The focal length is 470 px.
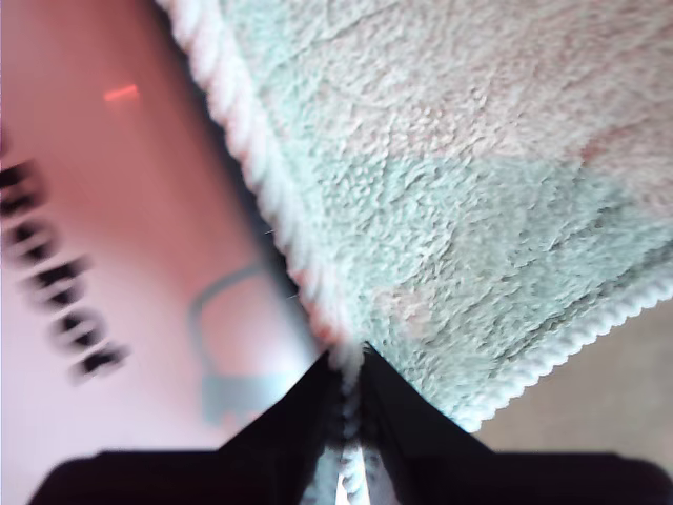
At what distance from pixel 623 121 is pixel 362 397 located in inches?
5.08

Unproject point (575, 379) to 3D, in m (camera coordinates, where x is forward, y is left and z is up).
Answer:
(0.176, -0.085, -0.046)

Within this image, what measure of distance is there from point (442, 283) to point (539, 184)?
0.154 feet

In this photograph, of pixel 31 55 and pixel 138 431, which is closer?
pixel 31 55

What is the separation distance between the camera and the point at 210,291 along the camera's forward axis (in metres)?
0.171

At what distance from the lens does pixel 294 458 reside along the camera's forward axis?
6.8 centimetres

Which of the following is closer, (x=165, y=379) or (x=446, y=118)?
(x=446, y=118)

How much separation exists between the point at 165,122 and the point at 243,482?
0.436ft

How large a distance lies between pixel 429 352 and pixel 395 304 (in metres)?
0.020

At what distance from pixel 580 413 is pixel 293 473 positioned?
15.2cm

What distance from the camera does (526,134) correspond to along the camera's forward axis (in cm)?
16.0

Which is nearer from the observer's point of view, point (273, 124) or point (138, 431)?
point (273, 124)

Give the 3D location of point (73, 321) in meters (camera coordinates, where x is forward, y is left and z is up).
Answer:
(0.172, 0.097, -0.024)

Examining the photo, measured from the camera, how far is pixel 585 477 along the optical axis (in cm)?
5.4

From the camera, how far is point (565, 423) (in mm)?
181

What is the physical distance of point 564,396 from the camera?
0.584 ft

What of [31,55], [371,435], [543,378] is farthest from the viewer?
[543,378]

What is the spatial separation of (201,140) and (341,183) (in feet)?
0.163

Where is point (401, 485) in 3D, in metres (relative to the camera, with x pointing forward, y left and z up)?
(0.076, -0.009, -0.037)

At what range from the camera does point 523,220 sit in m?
0.163

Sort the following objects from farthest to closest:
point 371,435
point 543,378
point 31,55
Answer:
point 543,378 > point 31,55 > point 371,435

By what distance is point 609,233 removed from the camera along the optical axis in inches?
6.42

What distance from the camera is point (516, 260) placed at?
16.3cm
